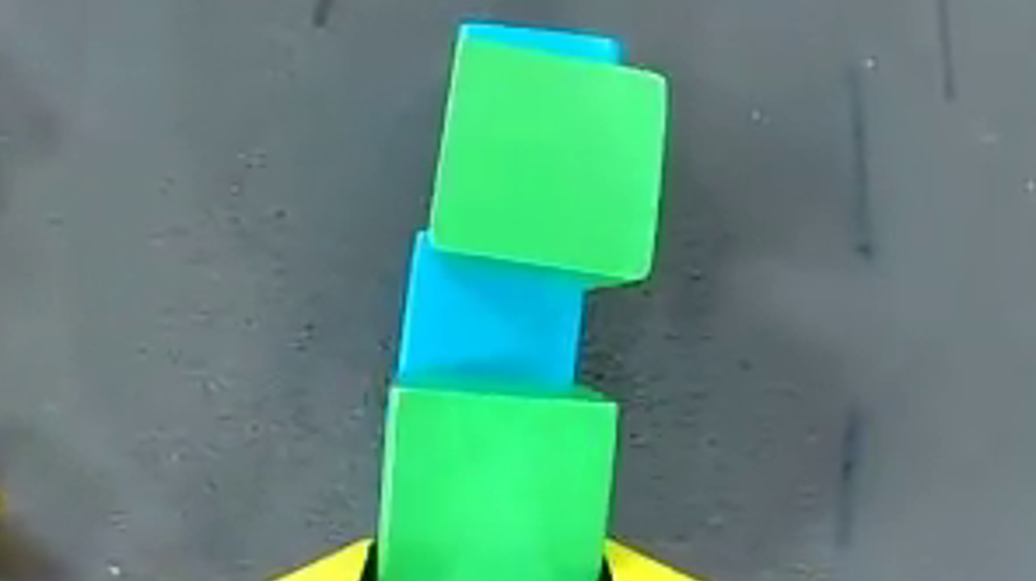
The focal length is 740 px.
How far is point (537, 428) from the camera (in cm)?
9.0
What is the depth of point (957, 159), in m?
0.17
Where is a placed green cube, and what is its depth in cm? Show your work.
Pixel: (495, 474)
Endpoints: (384, 490), (608, 509)
Size in pixels = sqrt((608 - 384)^2 + (509 - 490)^2) = 225 px
Physical size ≈ 2.8 cm
Depth = focal length * physical size / size in pixels = 740 * 2.8 / 225 = 9.2 cm
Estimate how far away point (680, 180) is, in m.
0.16
